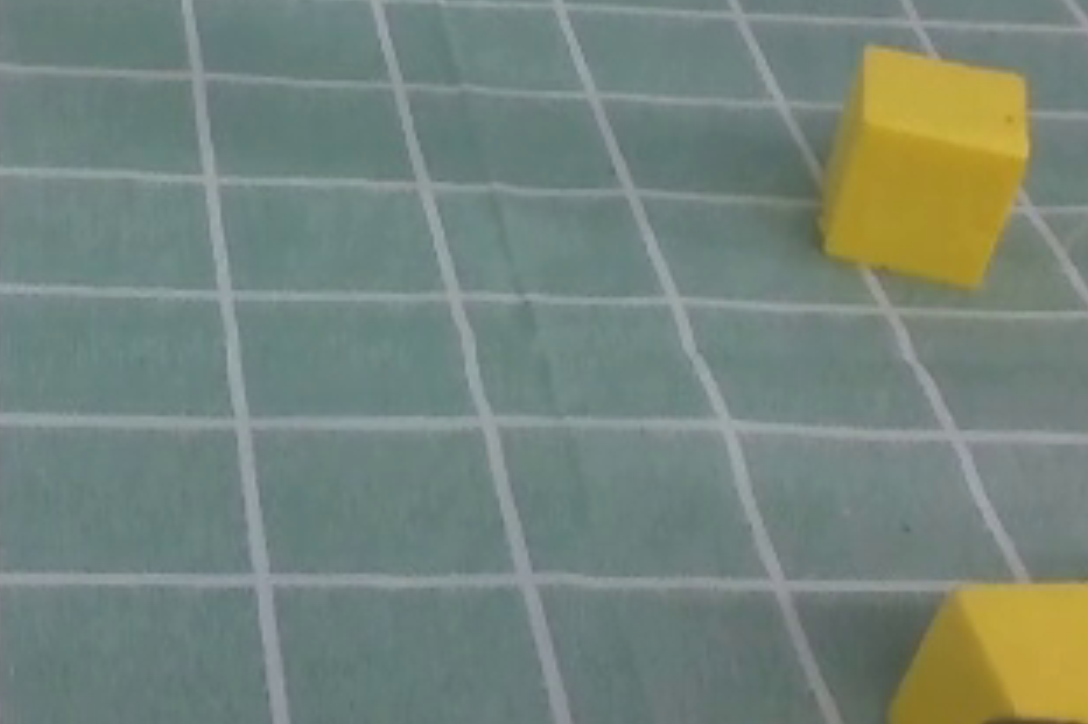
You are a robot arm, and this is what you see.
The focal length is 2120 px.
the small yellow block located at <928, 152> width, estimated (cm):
4.0
